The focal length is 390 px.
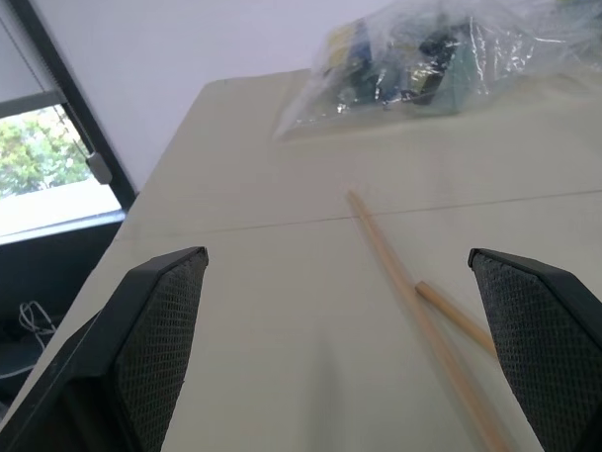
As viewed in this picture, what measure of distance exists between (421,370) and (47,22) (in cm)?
105.4

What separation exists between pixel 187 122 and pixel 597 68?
0.522 metres

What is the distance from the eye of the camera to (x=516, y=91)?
0.437 meters

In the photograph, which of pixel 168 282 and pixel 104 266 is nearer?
pixel 168 282

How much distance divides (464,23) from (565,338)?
47.1 centimetres

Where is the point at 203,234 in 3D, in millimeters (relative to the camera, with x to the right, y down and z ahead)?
(-89, 8, 357)

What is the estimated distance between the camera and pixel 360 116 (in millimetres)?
460

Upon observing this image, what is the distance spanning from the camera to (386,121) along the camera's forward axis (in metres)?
0.452

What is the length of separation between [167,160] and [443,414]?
1.398 ft

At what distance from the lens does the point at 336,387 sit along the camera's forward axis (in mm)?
212

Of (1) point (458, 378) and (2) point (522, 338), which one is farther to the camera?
(1) point (458, 378)

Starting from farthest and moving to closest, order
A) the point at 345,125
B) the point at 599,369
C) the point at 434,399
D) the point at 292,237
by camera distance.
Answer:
the point at 345,125, the point at 292,237, the point at 434,399, the point at 599,369

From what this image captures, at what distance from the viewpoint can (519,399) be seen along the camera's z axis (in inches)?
3.18

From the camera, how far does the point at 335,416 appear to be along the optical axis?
0.199m

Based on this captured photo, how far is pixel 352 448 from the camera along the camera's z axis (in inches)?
7.26

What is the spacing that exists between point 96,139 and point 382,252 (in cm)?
101.2

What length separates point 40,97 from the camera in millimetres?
848

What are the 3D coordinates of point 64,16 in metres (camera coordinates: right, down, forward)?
(-0.515, -0.458, 0.857)

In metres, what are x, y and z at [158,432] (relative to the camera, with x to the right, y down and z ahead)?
(-0.026, 0.037, 0.070)

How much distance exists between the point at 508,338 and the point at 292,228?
25.6 cm

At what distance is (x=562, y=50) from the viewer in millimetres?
462

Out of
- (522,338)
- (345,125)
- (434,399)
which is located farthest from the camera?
(345,125)

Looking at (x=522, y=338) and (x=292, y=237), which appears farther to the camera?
(x=292, y=237)
